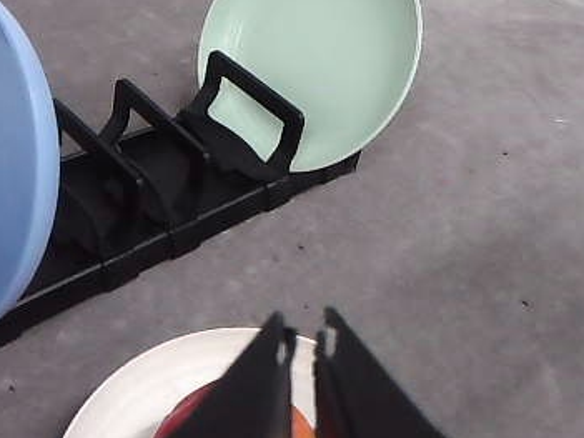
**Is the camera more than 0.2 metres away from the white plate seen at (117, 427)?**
yes

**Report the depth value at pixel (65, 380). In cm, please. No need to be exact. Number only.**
45

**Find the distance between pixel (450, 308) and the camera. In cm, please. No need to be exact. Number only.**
54

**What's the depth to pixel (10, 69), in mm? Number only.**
395

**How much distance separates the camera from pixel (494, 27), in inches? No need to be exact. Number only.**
35

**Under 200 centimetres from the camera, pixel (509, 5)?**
yes

